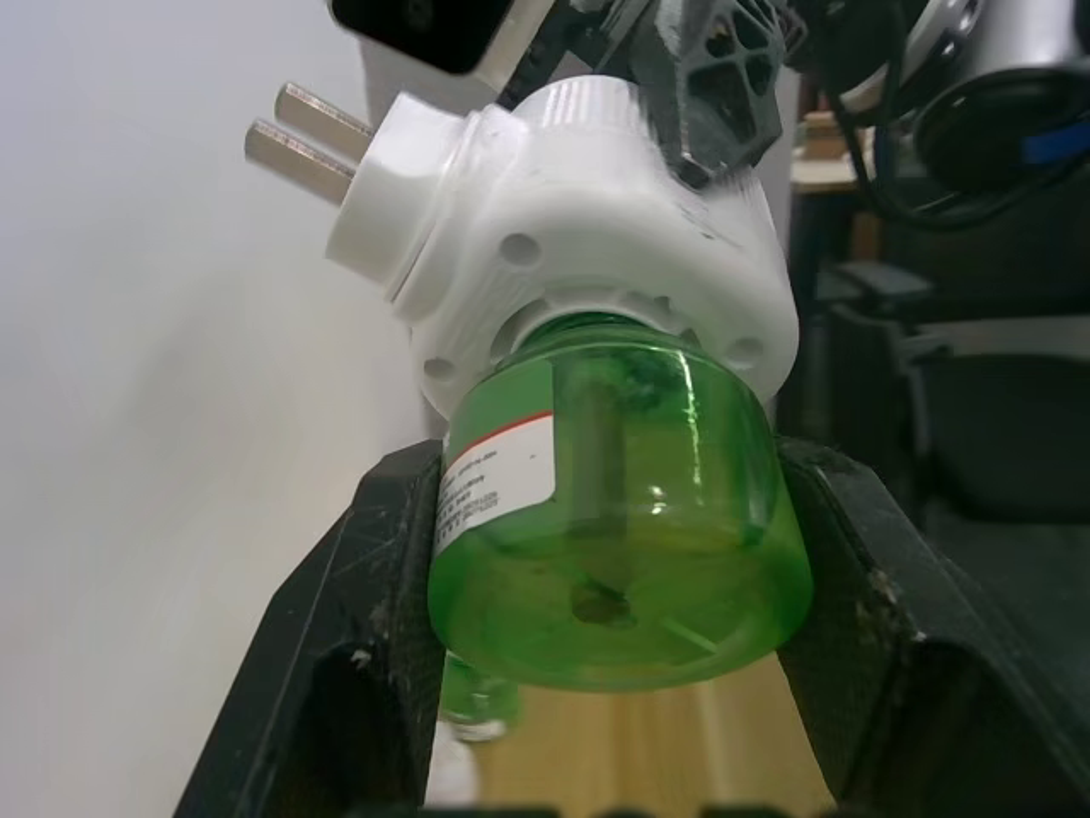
Measured across, the green bottle comes to 38 millimetres.
